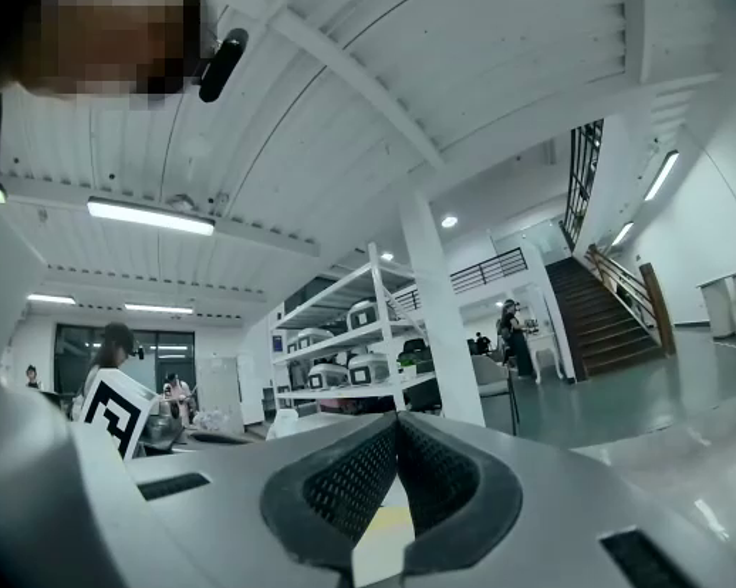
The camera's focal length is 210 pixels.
Operator: What's the range from the camera to the spot at [280, 273]?
(1) 12 ft (2) 5 ft
Robot: 1
Operator: Where along the depth axis is the spot at [588, 320], counting from the camera?
(1) 8 ft (2) 4 ft (3) 17 ft (4) 36 ft
Robot: 1
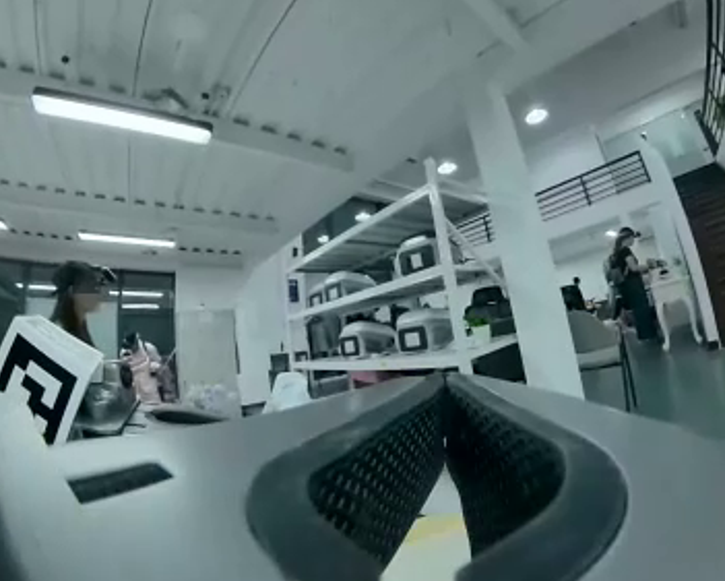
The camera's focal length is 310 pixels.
Operator: What's the range from the camera to the spot at [321, 154]?
(1) 9 ft (2) 30 ft (3) 16 ft
Robot: 1
Operator: Where along the depth axis is the spot at [314, 143], counting from the camera?
(1) 9 ft (2) 5 ft
Robot: 1
